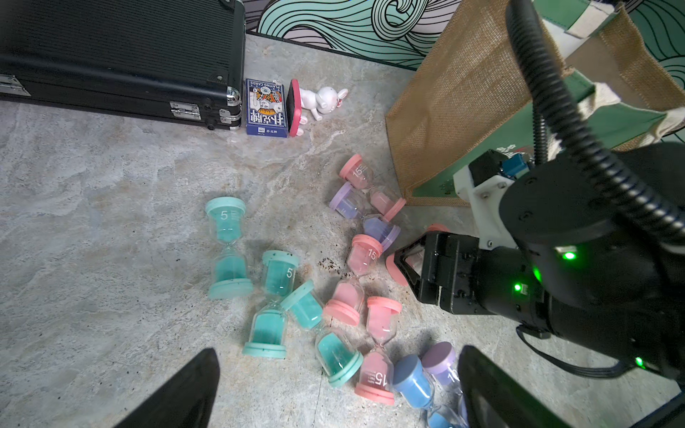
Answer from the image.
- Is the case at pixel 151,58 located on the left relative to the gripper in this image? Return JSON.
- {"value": true}
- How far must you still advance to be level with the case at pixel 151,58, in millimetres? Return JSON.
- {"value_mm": 276}
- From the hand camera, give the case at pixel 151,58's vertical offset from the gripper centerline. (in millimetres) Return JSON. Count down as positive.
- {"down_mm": -119}
